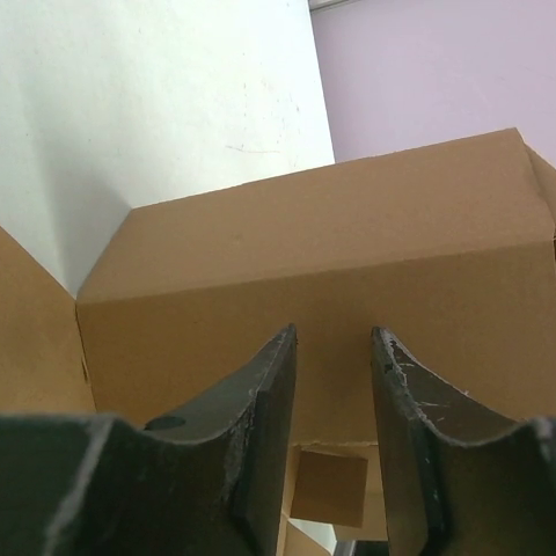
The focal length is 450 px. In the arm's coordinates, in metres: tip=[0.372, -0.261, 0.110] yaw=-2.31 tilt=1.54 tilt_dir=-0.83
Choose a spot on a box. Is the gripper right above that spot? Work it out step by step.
Box: at (456, 246)
Where the gripper would land: (58, 373)
Offset right in the picture ≈ -0.003 m
Offset up in the picture ≈ 0.026 m
Picture right, in the arm's axes = (cos(yaw), sin(yaw)) = (cos(-2.31), sin(-2.31)) = (-0.674, -0.739)
Picture up, in the arm's axes = (-sin(yaw), cos(yaw)) = (0.739, -0.674)
Move = offset right * picture right + offset up * picture up = -0.003 * (-0.674, -0.739) + 0.026 * (0.739, -0.674) = (0.021, -0.015) m
Goal = tip + move = (0.372, -0.261) + (0.021, -0.015) = (0.393, -0.276) m
Distance to move = sqrt(0.021^2 + (-0.015)^2) = 0.026 m
Lined up (within 0.02 m)? 0.026 >= 0.02, so no
